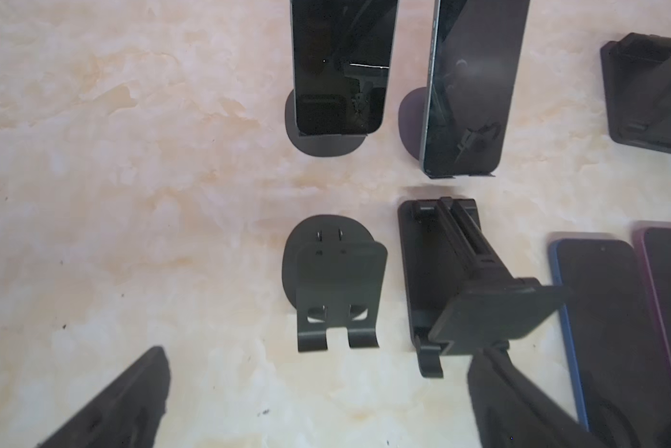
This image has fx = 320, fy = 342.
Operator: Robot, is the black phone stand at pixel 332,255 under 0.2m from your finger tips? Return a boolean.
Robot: true
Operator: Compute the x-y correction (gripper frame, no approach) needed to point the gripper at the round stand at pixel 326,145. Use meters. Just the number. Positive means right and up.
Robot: [0.011, -0.022]
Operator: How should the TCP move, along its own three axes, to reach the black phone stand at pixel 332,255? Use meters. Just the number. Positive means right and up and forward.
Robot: [0.010, -0.034, 0.091]
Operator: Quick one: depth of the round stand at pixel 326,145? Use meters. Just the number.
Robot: 0.311
